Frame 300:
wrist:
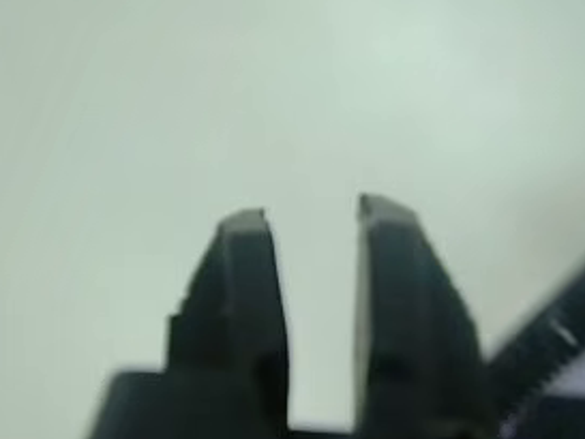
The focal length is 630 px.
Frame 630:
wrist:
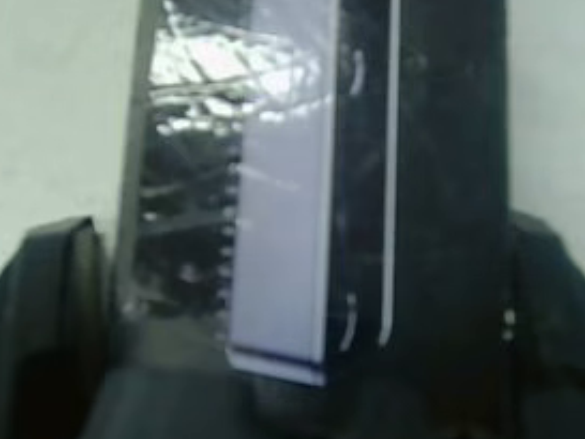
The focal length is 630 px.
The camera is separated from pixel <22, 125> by 13.7 cm.
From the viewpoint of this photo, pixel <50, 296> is 8.6 cm away.
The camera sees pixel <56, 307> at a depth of 8.4 cm.
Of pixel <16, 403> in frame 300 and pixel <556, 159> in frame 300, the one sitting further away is pixel <16, 403> in frame 300.
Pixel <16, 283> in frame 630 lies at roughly 8.8 cm from the camera.
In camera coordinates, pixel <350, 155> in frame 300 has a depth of 21.9 cm.
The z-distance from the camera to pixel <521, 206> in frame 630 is 13.2 cm.
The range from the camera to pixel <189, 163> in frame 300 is 24.6 cm.
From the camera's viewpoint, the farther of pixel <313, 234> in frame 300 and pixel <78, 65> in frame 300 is pixel <78, 65> in frame 300.
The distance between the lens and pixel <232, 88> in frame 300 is 24.5 cm.
